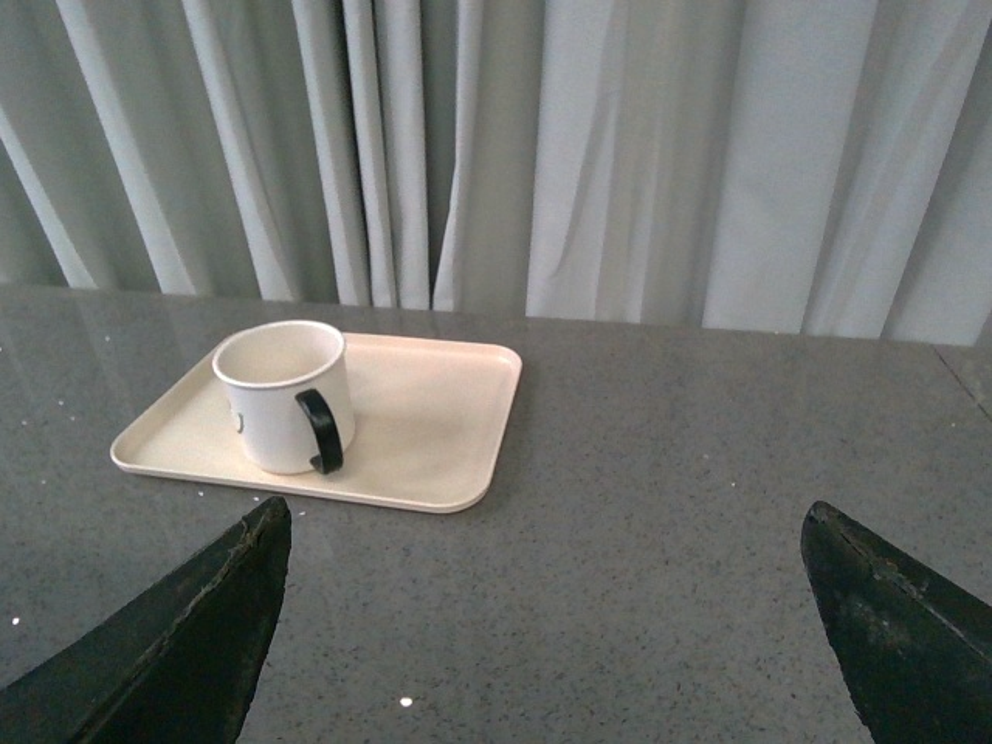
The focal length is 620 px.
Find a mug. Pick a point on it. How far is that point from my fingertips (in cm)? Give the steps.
Where the fingertips would meet: at (545, 518), depth ≈ 10.0 cm
Mug: at (259, 363), depth ≈ 47.5 cm
Ahead = object depth - fingertip depth = 47.5 - 10.0 = 37.5 cm
Right of the fingertips ≈ -19.1 cm
Down from the fingertips ≈ -3.5 cm
Straight-line distance = √(ahead² + right² + down²) = √(37.5² + (-19.1)² + (-3.5)²) = 42.2 cm
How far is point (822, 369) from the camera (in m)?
0.591
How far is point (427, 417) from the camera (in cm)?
52.7
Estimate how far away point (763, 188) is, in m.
0.553
